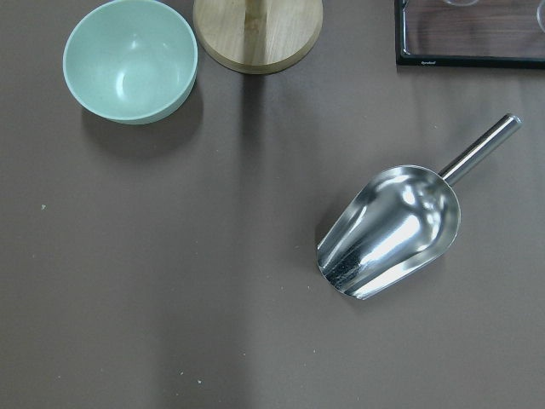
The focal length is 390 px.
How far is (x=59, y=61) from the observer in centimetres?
45.6

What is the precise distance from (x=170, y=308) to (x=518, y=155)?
41.0 cm

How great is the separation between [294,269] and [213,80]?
0.23 meters

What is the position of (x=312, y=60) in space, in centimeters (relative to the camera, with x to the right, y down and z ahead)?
(4.6, -16.5, 45.6)

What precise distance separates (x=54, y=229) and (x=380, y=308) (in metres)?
0.35

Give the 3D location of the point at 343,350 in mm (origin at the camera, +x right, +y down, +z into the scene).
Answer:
(71, 149, 398)

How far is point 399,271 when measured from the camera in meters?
0.39

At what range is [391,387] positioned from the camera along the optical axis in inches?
15.40

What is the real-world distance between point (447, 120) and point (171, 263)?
342 mm

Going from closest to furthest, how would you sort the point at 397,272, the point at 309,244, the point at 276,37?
1. the point at 397,272
2. the point at 309,244
3. the point at 276,37

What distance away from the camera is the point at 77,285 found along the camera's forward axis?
409mm

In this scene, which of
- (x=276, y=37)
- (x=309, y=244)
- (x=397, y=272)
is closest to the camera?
(x=397, y=272)

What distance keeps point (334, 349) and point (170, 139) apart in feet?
0.93

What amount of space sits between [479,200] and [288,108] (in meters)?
0.23

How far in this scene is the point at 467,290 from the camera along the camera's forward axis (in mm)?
408

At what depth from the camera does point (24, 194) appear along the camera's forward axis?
42.7 cm

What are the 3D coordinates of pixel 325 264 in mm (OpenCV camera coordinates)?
(53, 63, 401)

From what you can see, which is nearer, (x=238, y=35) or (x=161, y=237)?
(x=161, y=237)

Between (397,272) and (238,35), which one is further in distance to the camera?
(238,35)

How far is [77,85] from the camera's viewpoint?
0.40 meters

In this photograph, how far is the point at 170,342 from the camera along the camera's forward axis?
0.40 meters

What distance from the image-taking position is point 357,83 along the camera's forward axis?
1.478 ft

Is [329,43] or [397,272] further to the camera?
[329,43]
